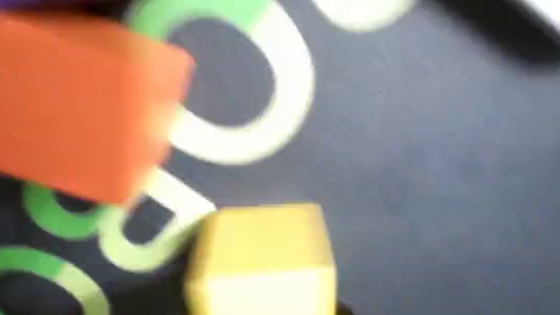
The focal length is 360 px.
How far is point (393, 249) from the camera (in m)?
0.10
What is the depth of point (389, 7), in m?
0.08
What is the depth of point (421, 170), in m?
0.09
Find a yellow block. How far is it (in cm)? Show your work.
Pixel: (261, 276)
Opposite edges: (185, 290), (336, 280)
Apparent size = sqrt((336 - 185)^2 + (290 - 280)^2) = 151 px
Real size: about 3.3 cm
Depth = focal length * real size / apparent size = 360 * 3.3 / 151 = 7.9 cm
